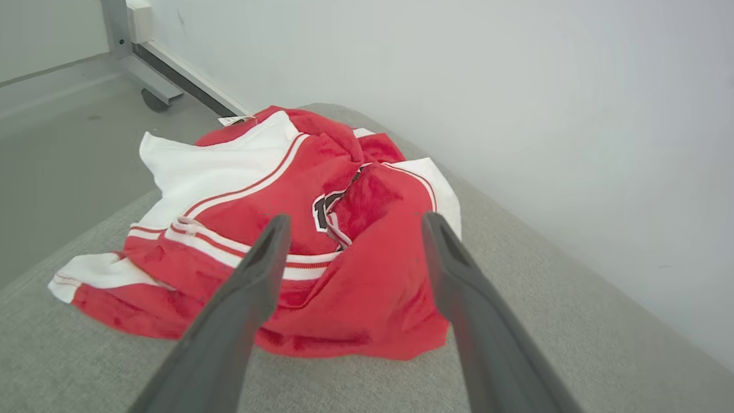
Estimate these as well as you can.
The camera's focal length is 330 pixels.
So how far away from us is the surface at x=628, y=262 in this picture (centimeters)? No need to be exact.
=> 57 cm
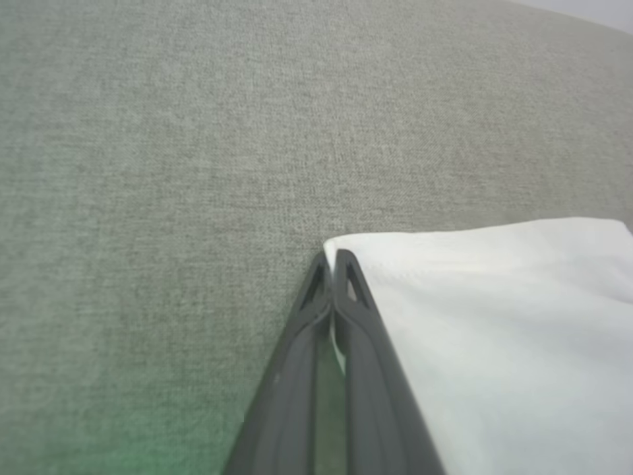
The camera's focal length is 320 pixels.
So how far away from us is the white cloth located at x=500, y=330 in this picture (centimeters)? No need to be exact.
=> 10 cm
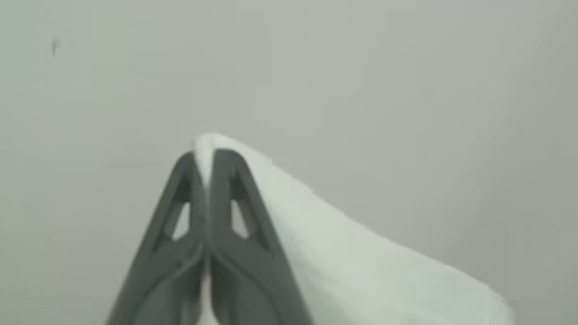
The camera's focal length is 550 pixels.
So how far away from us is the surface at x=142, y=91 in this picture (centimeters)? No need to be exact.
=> 46 cm
